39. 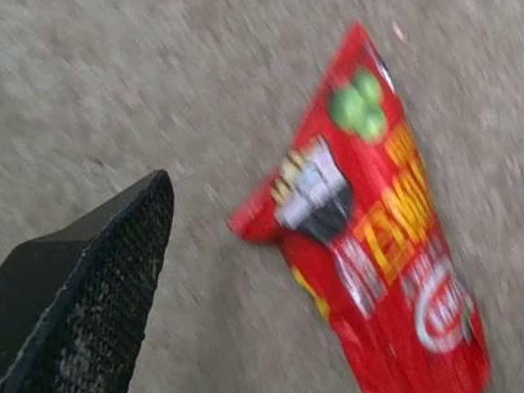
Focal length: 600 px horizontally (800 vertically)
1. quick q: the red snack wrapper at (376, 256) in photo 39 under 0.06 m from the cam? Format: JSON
{"result": false}
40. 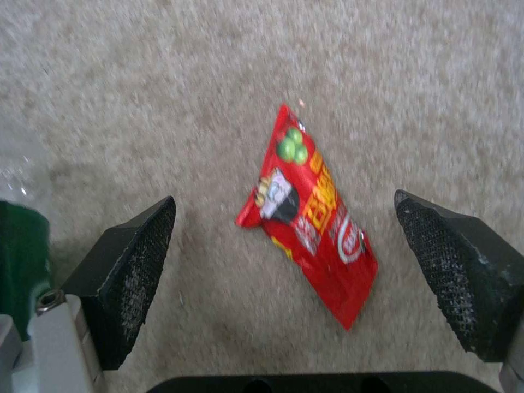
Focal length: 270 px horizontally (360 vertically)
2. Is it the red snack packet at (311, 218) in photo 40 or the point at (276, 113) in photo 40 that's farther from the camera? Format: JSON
{"result": "point at (276, 113) in photo 40"}
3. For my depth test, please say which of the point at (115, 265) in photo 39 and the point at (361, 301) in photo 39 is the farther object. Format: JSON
{"result": "point at (361, 301) in photo 39"}
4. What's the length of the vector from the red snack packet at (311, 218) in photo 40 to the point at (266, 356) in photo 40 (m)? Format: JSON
{"result_m": 0.051}
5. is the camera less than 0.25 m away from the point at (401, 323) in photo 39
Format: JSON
{"result": true}
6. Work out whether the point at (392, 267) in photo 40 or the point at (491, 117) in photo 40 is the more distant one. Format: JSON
{"result": "point at (491, 117) in photo 40"}
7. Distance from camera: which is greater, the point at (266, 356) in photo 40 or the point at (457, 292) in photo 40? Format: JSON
{"result": "point at (266, 356) in photo 40"}
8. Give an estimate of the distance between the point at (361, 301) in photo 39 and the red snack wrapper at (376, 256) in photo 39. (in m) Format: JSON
{"result_m": 0.008}
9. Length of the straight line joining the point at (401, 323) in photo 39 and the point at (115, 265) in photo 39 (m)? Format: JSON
{"result_m": 0.066}
